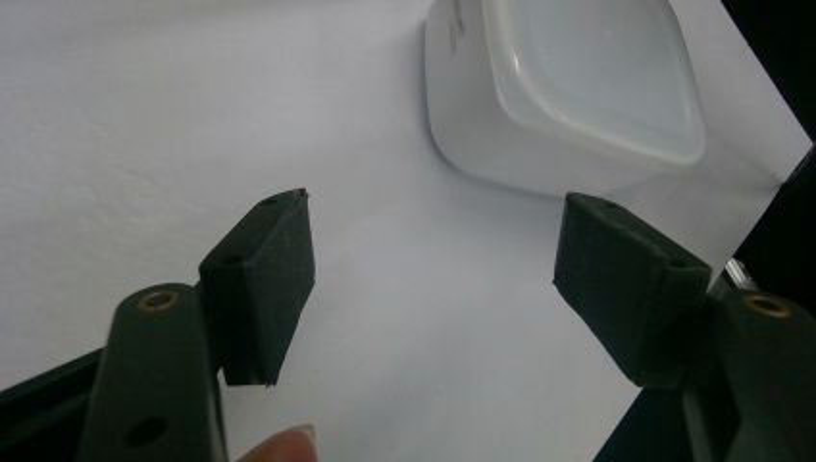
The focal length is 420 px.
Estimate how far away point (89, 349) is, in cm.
11.8
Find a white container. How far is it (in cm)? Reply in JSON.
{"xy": [564, 101], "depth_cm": 14.9}
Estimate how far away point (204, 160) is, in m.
0.149
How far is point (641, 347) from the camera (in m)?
0.079
